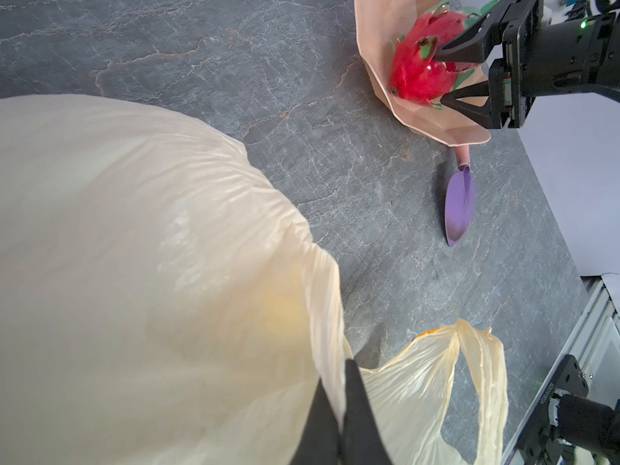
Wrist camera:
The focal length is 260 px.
### Quick one: depth of the spot at (x=584, y=244)?
49.0 centimetres

### How far is the spot at (x=584, y=118) from where the picture was taken?
41.5 centimetres

### Would you say the spot at (x=485, y=234) sits under 90 centimetres away from the camera?
yes

### what depth is the spot at (x=590, y=280) at
51.8 centimetres

